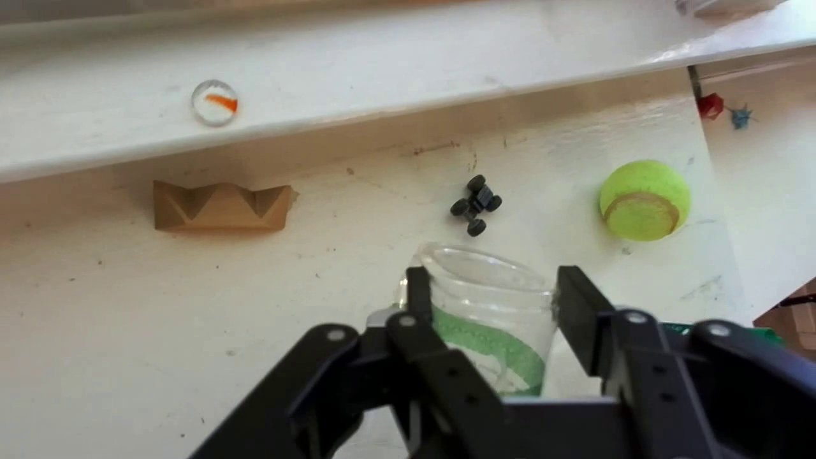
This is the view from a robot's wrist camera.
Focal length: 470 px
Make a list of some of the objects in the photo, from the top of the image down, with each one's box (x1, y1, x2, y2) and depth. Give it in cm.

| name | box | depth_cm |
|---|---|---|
| small red object | [697, 93, 724, 120] | 81.3 |
| blue spiky toy | [728, 103, 753, 130] | 88.8 |
| yellow-green tennis ball | [599, 160, 690, 241] | 33.7 |
| black toy wheels | [467, 175, 486, 193] | 31.9 |
| brown cardboard piece | [153, 181, 293, 231] | 23.8 |
| black toy wheels | [467, 219, 486, 237] | 31.1 |

